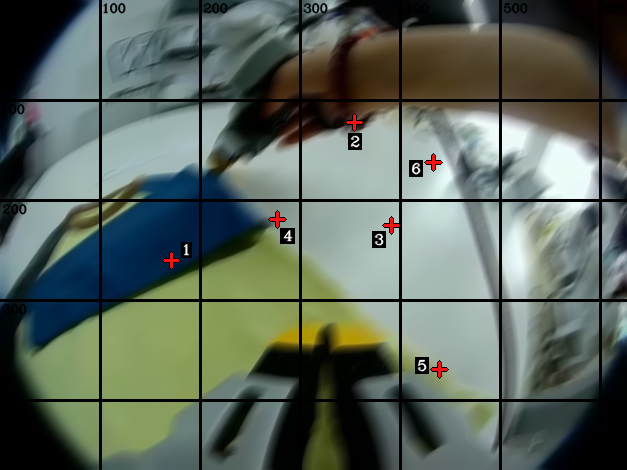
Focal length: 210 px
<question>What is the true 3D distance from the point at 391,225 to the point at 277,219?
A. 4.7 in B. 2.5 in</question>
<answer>A</answer>
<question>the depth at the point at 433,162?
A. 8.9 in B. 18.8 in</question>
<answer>B</answer>
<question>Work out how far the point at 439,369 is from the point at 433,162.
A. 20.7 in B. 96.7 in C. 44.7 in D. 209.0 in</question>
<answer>A</answer>
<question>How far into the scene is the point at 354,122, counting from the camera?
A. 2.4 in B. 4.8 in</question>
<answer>B</answer>
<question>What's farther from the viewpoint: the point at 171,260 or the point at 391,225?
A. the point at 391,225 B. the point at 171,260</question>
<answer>A</answer>
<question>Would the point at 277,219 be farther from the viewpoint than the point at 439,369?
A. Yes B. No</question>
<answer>A</answer>
